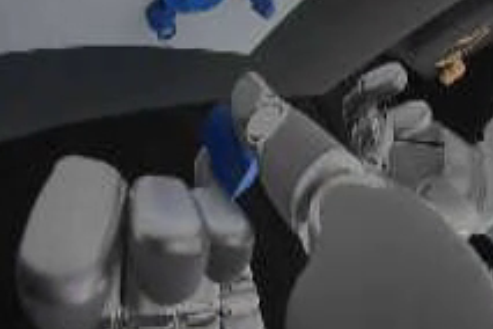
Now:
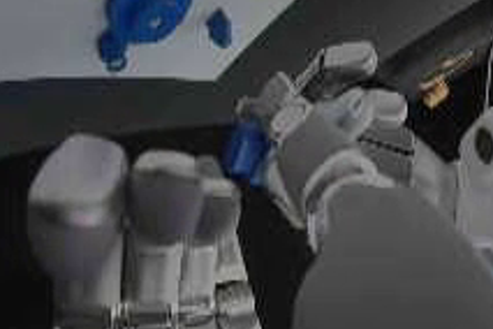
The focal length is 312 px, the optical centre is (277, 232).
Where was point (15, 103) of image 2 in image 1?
[59, 73]
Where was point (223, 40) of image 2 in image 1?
[265, 11]
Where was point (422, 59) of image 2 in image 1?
[440, 35]
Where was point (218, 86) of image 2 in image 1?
[252, 60]
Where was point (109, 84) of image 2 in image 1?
[152, 56]
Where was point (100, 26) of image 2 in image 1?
out of view
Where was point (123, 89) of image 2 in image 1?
[164, 61]
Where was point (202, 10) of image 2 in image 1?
out of view
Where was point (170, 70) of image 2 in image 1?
[210, 42]
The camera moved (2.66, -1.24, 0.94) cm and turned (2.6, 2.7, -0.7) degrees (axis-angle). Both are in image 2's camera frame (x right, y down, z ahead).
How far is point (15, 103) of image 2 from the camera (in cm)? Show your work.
In image 1: (59, 73)
Lens distortion: too large to triangulate
Depth by eye ≈ 18.7 cm
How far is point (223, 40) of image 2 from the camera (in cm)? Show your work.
In image 1: (265, 11)
Lens distortion: too large to triangulate
Depth by eye ≈ 23.9 cm
